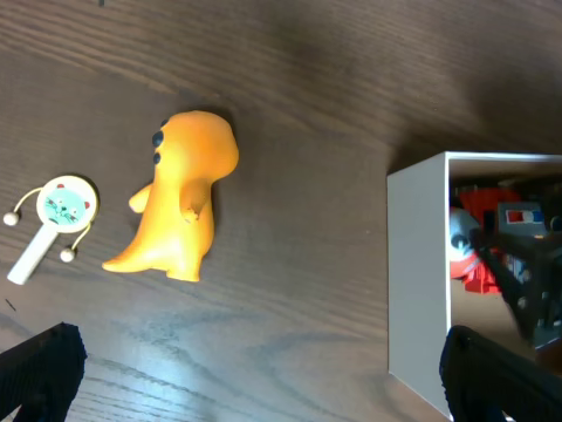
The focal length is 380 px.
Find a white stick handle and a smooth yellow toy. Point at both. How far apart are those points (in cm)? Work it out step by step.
White stick handle: pixel (45, 238), depth ≈ 32.7 cm
Smooth yellow toy: pixel (196, 157), depth ≈ 29.4 cm
Offset across the image ≈ 15.1 cm
Depth offset = 32.7 − 29.4 = 3.3 cm
Distance = √(offset across the image² + depth offset²) = √(15.1² + 3.3²) = 15.5 cm
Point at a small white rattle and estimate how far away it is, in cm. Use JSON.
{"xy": [68, 197], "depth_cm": 33.3}
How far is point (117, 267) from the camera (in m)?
0.286
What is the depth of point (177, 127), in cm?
29.6
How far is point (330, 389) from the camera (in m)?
0.348
